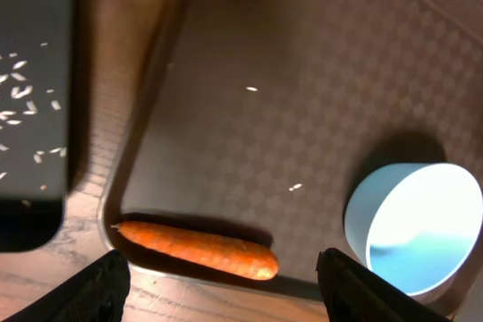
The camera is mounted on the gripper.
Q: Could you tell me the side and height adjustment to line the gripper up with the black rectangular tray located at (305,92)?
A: About 68 millimetres to the right and 19 millimetres up.
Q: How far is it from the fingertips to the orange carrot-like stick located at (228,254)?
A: That's about 134 millimetres.
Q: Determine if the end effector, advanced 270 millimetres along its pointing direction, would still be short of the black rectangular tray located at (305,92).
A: nope
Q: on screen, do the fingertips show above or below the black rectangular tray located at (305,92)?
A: In the picture, the fingertips are below the black rectangular tray located at (305,92).
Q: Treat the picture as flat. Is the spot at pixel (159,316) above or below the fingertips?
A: In the picture, the spot at pixel (159,316) is below the fingertips.
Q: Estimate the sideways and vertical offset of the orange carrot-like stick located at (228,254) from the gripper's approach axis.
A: To line the gripper up with the orange carrot-like stick located at (228,254) in its own frame, it should move 6 millimetres to the right and 91 millimetres down.
